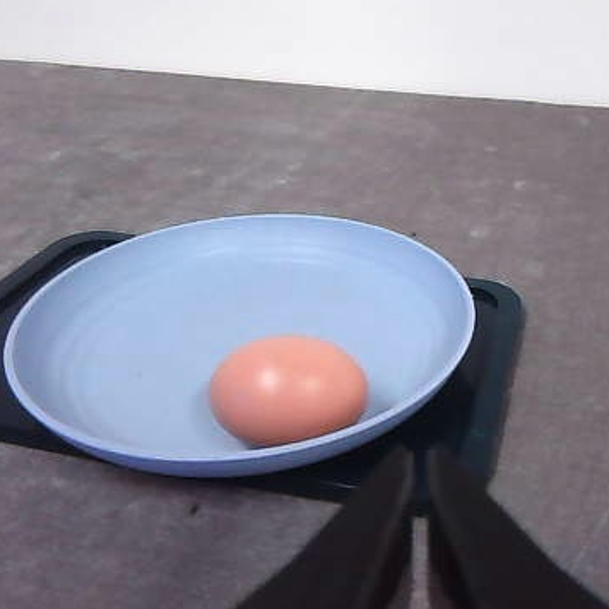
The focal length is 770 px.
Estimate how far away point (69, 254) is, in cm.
43.8
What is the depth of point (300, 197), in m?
0.529
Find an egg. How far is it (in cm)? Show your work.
Location: (283, 389)
Endpoints: (213, 405), (361, 370)
Size in pixels = sqrt((361 - 213)^2 + (405 - 370)^2) = 152 px
Actual size ≈ 5.7 cm
Distance = focal length * actual size / size in pixels = 770 * 5.7 / 152 = 28.9 cm
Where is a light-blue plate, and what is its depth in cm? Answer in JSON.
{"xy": [115, 349], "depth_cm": 35.4}
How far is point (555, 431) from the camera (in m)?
0.325
